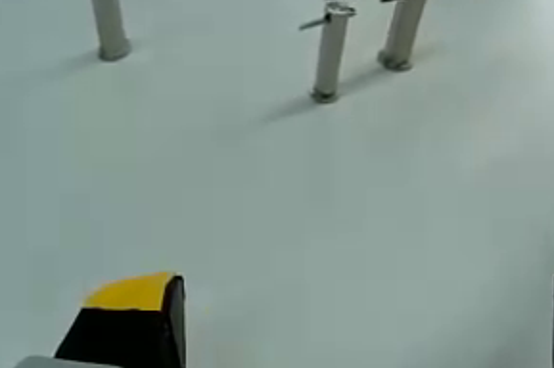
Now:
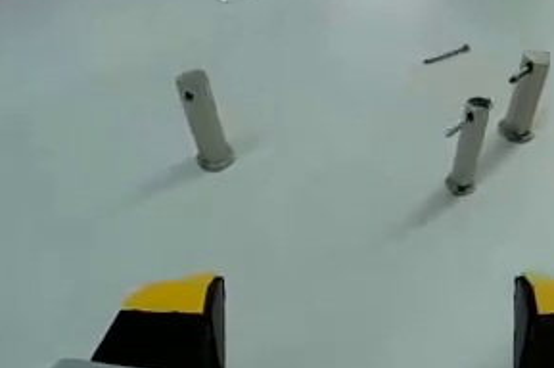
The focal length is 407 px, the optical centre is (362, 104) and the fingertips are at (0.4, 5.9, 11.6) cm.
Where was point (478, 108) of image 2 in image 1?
[338, 12]
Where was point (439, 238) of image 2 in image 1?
[290, 135]
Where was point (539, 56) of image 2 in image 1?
out of view
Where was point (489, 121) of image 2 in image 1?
[351, 32]
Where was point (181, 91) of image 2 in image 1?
out of view
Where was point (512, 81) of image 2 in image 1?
[384, 2]
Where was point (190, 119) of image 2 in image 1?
[95, 9]
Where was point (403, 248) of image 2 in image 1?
[253, 138]
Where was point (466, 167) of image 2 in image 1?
[328, 75]
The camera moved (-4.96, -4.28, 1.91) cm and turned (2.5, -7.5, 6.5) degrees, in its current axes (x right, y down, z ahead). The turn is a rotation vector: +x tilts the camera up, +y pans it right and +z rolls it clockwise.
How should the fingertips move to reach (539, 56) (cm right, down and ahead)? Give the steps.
Same point in image 1: out of view, so can't triangulate
Depth by eye ~ 23.9 cm
Right of the camera ~ 11.2 cm
Down from the camera ~ -3.0 cm
From the fingertips = (right, down, depth) - fingertips = (11.2, -3.0, 23.9) - (0.4, 5.9, 11.6) = (10.8, -8.9, 12.3) cm
Between the fingers? no
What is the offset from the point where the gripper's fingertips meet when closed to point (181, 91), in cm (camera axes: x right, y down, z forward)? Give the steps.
Same point in image 1: out of view, so can't triangulate
Depth by eye ~ 21.1 cm
Right of the camera ~ -10.1 cm
Down from the camera ~ -0.8 cm
From the fingertips = (right, down, depth) - fingertips = (-10.1, -0.8, 21.1) - (0.4, 5.9, 11.6) = (-10.5, -6.7, 9.5) cm
Between the fingers? no
